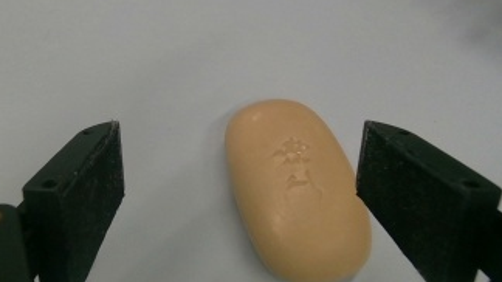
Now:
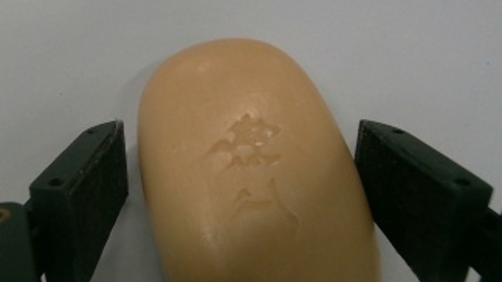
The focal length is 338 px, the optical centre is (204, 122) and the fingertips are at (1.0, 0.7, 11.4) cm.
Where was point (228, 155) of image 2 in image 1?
[282, 157]
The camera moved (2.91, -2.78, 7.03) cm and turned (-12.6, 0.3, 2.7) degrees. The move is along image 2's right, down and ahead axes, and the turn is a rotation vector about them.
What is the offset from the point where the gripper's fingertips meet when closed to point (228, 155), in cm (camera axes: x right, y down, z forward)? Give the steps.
Same point in image 1: (282, 157)
Lens distortion: small
Corrected for the turn = (282, 157) rotated by (12.6, -0.3, -2.7) degrees = (280, 79)
Shift in y = 79 − 155 = -76 px
Pixels from centre = 79 − 122 = -43 px
Depth = (focal length × move down − pixels from centre × move ahead) ÷ shift = (338 × (-2.78) − (-43) × 7.03) ÷ (-76) = (-939.64 − (-302.29)) ÷ (-76) = -637.35 ÷ (-76) = 8.4 cm
Right of the camera = (x − centre x) × depth ÷ focal length = (228 − 204) × 8.4 ÷ 338 = 0.6 cm
Down from the camera = (y − centre y) × depth ÷ focal length = (155 − 122) × 8.4 ÷ 338 = 0.8 cm
From the fingertips = (right, down, depth) − fingertips = (0.6, 0.8, 8.4) − (1.0, 0.7, 11.4) = (-0.4, 0.1, -3.0) cm
Between the fingers? maybe
